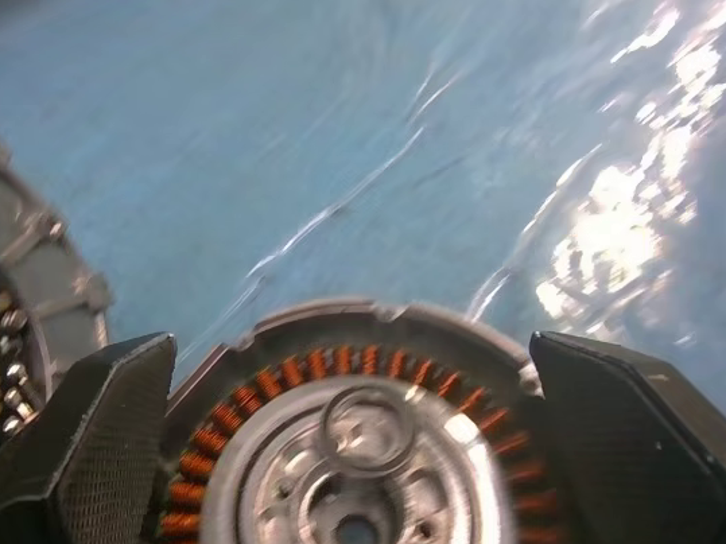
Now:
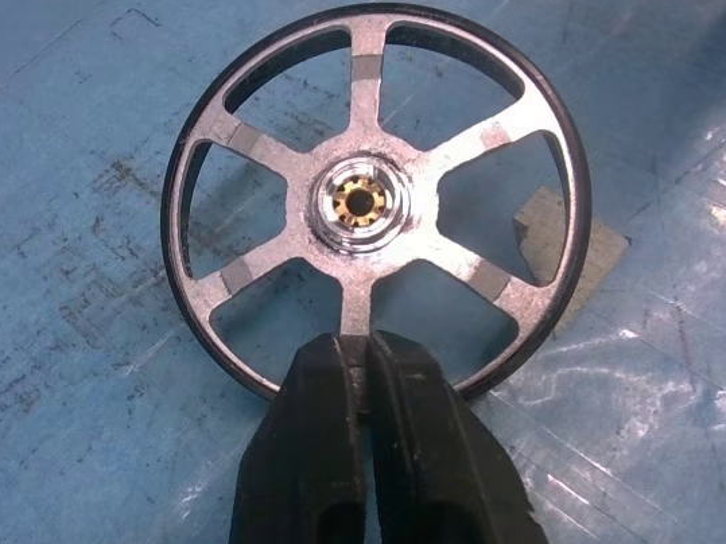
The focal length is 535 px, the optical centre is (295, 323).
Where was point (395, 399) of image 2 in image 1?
on the gripper
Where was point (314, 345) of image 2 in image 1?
on the gripper
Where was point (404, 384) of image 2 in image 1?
on the gripper
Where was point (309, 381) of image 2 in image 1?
on the gripper
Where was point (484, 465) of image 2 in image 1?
on the gripper
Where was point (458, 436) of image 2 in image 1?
on the gripper
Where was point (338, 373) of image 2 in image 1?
on the gripper
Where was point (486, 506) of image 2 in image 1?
on the gripper
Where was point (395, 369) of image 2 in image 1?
on the gripper
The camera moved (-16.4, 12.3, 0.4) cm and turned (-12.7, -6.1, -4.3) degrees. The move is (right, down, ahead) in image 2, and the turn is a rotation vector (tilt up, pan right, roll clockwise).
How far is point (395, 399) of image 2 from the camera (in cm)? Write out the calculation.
Same point in image 1: it moves with the camera, so can't triangulate
Depth by eye: about 7.7 cm
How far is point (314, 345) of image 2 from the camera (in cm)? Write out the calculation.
Same point in image 1: it moves with the camera, so can't triangulate
Depth by eye: about 9.5 cm
